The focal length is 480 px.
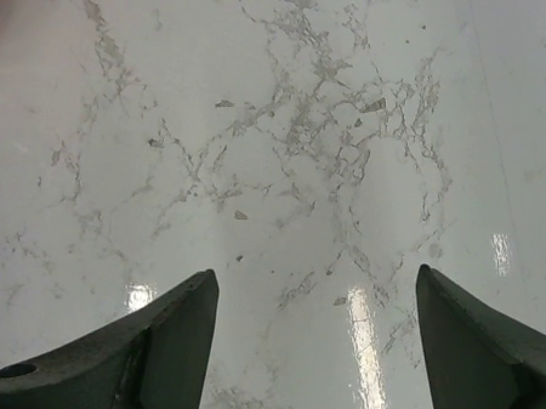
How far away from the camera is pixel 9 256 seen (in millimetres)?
356

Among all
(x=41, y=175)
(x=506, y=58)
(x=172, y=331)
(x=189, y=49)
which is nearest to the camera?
(x=172, y=331)

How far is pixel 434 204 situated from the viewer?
15.68 inches

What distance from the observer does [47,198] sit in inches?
14.41

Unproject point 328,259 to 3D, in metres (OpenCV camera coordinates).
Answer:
(0.045, 0.044, 0.381)

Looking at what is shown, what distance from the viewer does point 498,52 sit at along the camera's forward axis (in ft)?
1.411

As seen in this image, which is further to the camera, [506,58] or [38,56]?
[506,58]

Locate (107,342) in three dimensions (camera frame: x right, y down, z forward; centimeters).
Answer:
(-3.1, 2.6, 9.2)

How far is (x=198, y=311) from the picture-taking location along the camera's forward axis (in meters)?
0.130

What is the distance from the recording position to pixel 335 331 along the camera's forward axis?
0.372 meters

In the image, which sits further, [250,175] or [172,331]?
[250,175]

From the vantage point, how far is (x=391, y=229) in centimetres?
39.0

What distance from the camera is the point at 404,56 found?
1.372ft

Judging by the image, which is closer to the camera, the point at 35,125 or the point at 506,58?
the point at 35,125

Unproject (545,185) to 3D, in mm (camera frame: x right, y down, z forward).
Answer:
(249, -18, 413)

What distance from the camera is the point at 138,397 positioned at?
0.290ft

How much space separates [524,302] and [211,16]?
0.362 m

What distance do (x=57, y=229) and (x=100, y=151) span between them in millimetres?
66

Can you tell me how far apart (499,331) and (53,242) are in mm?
340

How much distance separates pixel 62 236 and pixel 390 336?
10.33 inches

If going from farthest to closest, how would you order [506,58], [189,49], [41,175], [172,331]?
[506,58]
[189,49]
[41,175]
[172,331]

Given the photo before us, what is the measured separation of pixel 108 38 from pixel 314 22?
0.168 metres

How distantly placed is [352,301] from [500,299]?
13.3cm
